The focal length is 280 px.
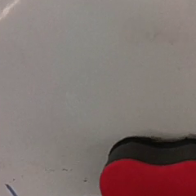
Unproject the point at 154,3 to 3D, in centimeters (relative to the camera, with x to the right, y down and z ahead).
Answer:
(1.5, -2.5, 7.1)

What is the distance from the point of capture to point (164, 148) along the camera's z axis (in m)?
0.085

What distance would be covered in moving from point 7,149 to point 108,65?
56 millimetres

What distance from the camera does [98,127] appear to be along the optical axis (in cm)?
9.7

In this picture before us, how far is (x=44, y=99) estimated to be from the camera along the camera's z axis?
92mm

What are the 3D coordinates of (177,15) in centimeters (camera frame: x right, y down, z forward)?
(2.2, -2.3, 7.2)

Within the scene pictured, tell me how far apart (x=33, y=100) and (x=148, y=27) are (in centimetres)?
4.5

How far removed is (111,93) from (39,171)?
5.0cm

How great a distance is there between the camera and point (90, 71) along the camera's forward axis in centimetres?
8.5

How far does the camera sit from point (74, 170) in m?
0.111

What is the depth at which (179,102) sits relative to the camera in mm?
88

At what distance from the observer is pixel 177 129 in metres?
0.094

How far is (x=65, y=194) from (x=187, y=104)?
2.73 inches

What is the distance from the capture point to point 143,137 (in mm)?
96
